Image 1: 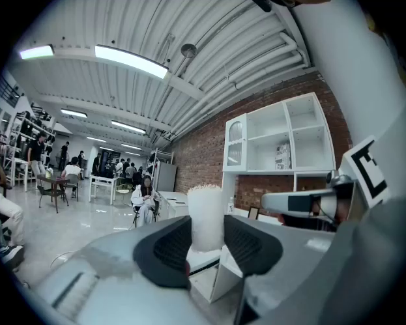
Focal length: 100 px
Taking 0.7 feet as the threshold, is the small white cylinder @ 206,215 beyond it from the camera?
No.

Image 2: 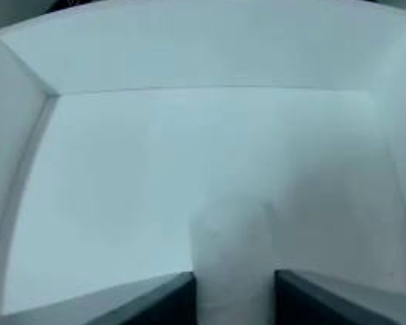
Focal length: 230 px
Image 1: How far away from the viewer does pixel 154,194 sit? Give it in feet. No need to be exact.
6 feet.

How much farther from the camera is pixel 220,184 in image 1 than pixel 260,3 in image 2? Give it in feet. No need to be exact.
4 feet.

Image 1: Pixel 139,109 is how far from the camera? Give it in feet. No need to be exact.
8 feet.

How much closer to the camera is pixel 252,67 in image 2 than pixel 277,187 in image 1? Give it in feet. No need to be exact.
2 feet.

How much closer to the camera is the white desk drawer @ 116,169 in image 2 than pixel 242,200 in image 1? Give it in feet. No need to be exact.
3 feet.

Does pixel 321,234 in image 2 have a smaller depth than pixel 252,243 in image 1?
No.

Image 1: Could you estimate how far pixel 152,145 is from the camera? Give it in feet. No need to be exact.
14 feet.

